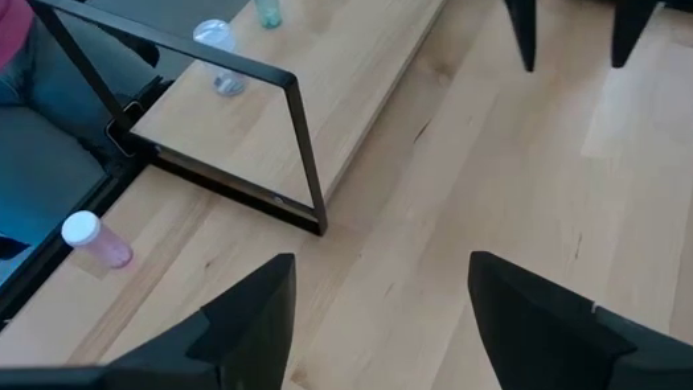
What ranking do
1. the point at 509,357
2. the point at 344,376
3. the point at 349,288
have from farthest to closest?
1. the point at 349,288
2. the point at 344,376
3. the point at 509,357

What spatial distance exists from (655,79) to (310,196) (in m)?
0.384

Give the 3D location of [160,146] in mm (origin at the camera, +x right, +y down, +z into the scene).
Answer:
(-167, -44, 384)

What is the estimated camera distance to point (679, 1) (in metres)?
0.481

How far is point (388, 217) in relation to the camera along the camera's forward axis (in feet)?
1.241

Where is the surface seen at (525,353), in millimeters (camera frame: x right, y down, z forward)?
(35, 31, 81)

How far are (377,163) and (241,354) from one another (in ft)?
1.159

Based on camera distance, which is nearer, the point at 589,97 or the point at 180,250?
the point at 180,250

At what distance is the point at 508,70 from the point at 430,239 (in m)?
0.223

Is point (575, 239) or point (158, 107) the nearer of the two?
point (575, 239)

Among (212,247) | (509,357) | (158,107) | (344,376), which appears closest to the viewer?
(509,357)

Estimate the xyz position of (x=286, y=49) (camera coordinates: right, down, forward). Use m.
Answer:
(-0.061, -0.148, 0.436)

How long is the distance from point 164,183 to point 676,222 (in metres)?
0.464

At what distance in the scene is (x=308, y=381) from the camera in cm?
31.3

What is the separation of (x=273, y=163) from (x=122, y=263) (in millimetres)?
160

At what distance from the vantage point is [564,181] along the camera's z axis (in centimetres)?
38.3

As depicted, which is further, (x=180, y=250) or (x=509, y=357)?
(x=180, y=250)

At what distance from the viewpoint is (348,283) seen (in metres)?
0.350

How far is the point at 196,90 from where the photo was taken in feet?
1.359

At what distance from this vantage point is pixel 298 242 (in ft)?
1.223

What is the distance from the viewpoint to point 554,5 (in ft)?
1.668

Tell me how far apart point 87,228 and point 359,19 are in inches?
12.74

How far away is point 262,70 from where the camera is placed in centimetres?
22.8
